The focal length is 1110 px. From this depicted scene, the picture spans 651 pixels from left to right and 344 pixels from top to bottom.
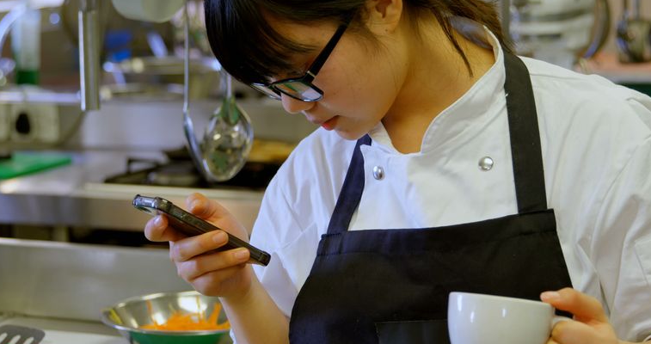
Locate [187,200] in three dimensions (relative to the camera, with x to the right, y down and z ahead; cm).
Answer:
(-15, 3, 121)

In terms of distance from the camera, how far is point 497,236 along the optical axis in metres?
1.13

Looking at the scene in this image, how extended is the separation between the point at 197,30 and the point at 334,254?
101 inches

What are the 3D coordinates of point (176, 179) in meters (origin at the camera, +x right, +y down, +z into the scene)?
(-0.33, 0.02, 2.48)

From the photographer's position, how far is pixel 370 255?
1.18 m

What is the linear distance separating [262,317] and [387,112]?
10.5 inches

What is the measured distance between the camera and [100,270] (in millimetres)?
1885

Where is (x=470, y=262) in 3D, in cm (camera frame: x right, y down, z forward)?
(15, 9, 113)

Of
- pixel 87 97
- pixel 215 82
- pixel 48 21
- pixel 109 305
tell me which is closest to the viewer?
pixel 87 97

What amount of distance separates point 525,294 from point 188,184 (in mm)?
1452

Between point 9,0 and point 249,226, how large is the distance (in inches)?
123

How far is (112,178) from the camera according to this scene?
8.22 feet

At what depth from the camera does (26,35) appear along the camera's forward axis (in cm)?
319

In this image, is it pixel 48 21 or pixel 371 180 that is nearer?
pixel 371 180

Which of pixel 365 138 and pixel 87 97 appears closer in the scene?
pixel 365 138

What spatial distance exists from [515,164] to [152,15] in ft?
2.55

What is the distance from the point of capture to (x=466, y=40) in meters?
1.21

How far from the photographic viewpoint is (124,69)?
4.21 m

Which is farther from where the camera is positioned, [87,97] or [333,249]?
[87,97]

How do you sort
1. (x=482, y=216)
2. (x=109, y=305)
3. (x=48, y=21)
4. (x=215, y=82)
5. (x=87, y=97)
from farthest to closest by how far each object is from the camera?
(x=48, y=21), (x=215, y=82), (x=109, y=305), (x=87, y=97), (x=482, y=216)

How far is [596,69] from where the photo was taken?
426cm

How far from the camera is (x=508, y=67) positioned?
3.91ft

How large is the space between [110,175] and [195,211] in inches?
58.9
